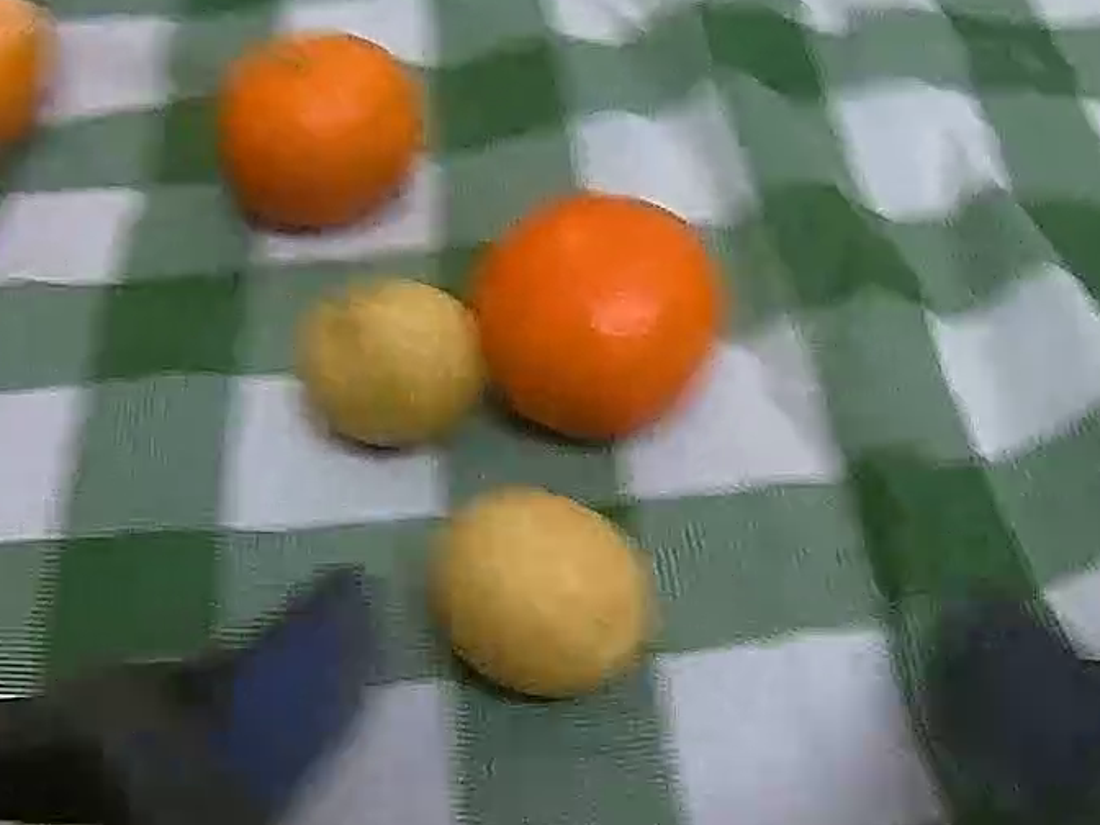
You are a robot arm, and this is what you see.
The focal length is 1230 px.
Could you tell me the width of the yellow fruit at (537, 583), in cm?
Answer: 2.9 centimeters.
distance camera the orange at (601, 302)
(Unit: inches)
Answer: 6.8 inches.
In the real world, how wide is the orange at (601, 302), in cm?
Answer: 3.7 centimeters.
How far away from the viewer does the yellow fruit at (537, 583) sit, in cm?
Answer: 14.5 centimeters.
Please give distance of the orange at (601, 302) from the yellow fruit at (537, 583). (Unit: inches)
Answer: 1.7 inches.
